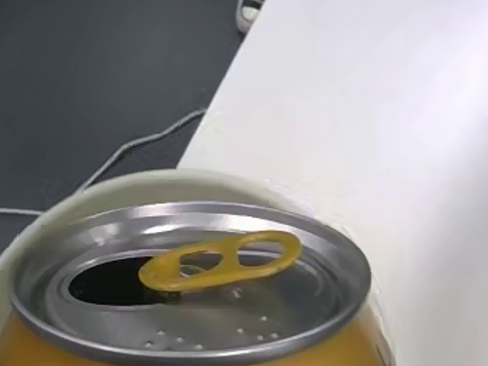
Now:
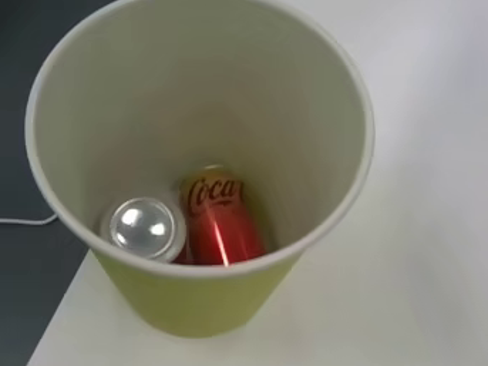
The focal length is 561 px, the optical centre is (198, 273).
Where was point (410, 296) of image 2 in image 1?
out of view
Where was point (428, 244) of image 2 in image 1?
out of view
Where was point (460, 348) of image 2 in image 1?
out of view
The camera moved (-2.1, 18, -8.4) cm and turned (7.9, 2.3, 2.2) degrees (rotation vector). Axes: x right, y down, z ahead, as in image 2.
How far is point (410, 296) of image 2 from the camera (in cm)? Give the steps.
In image 1: out of view, so can't triangulate
Depth ≈ 54.7 cm
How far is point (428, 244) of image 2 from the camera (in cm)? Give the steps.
In image 1: out of view, so can't triangulate
Depth ≈ 56.9 cm
